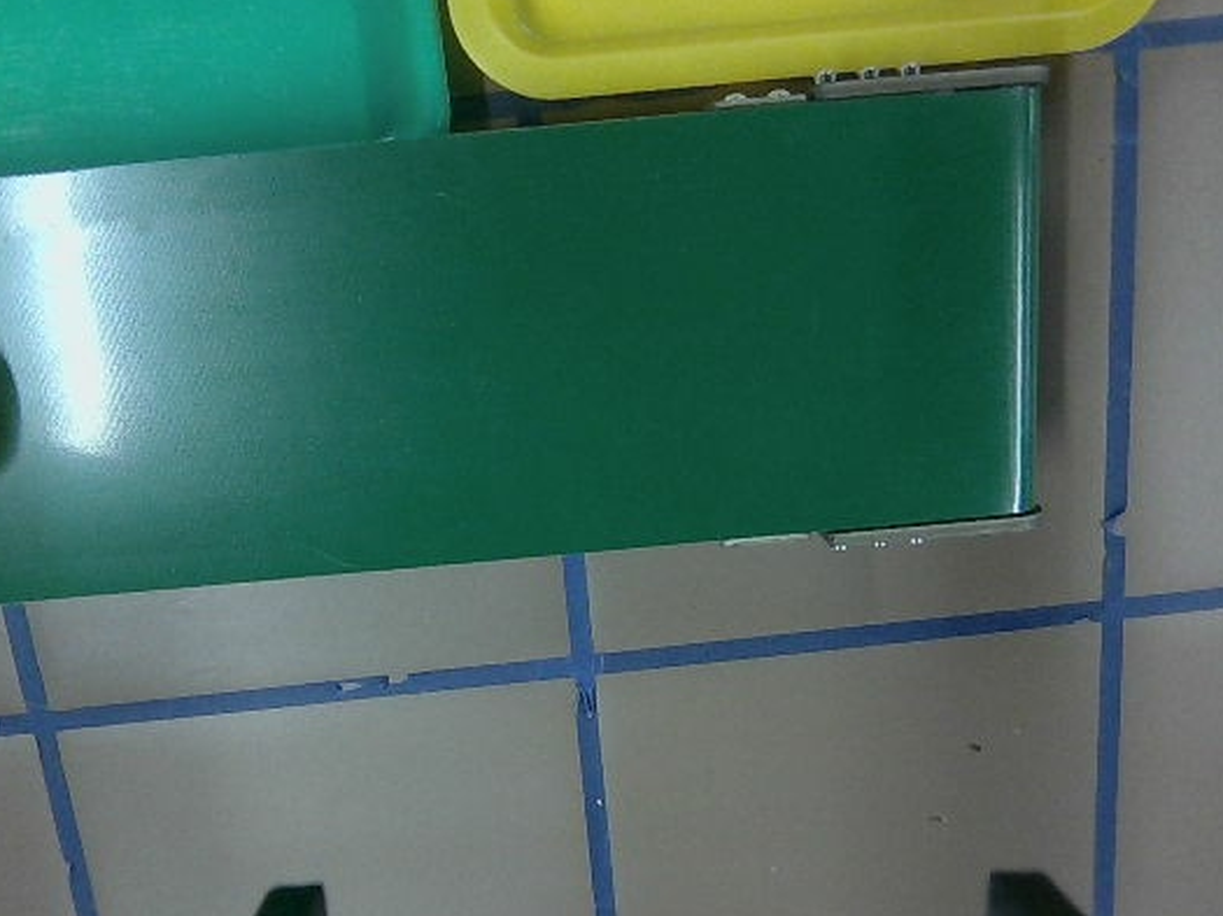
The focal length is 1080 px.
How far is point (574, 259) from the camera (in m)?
0.373
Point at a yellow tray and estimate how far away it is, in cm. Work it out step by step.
Pixel: (557, 24)
Edges: (455, 25), (1133, 25)
Apparent size = 1133 - 455 = 678 px
Physical size: about 24.8 cm
Distance = focal length * physical size / apparent size = 1080 * 24.8 / 678 = 39.5 cm
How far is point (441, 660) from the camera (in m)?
0.485
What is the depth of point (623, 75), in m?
0.399
